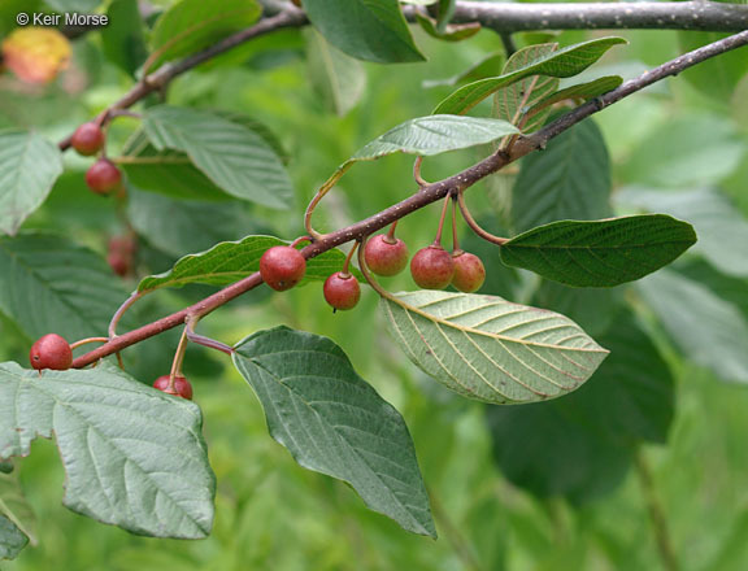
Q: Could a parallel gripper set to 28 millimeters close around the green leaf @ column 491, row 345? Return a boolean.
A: true
